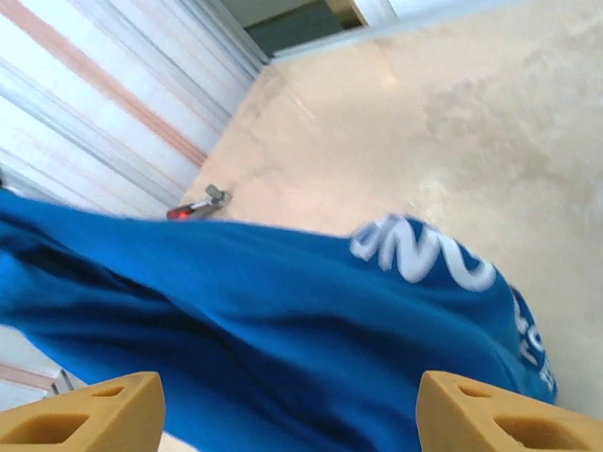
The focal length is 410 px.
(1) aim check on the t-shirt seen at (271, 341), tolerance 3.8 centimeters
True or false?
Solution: true
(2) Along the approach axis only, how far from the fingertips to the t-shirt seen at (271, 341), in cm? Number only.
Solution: 3.4
